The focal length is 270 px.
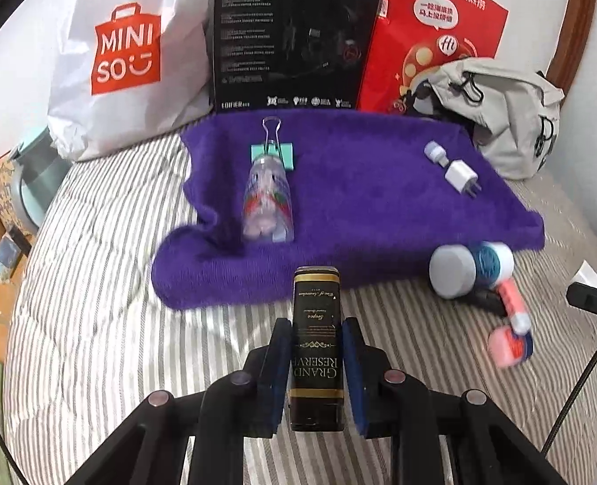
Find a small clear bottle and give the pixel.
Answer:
[268, 202]

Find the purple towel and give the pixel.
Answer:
[363, 197]

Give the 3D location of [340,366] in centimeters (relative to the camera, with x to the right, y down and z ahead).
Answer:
(1.7, 5.3, 10.6)

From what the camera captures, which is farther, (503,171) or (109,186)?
(503,171)

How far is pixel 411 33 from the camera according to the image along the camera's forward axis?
0.866 feet

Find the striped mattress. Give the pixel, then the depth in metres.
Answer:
(99,281), 0.182 metres

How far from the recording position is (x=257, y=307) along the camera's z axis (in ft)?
0.592

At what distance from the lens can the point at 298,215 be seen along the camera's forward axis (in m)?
0.229

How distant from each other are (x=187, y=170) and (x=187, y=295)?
0.165 meters

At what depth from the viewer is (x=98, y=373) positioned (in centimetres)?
13.6

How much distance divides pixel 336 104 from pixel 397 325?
328 mm

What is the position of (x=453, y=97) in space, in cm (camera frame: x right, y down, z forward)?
(21.0, -20.6, 29.2)

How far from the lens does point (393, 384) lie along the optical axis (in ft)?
0.222

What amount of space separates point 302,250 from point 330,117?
20.7 cm

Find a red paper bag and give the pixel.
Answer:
(435,26)

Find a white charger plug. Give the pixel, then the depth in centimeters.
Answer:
(458, 175), 26.4 centimeters

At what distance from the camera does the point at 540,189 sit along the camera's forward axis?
0.335m

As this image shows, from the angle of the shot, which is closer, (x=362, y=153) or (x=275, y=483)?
(x=275, y=483)

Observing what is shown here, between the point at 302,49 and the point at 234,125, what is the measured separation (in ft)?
0.480

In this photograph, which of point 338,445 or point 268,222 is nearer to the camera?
point 338,445

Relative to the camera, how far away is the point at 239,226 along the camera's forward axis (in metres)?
0.205

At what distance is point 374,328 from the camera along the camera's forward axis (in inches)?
6.88

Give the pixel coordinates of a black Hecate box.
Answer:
(294,34)
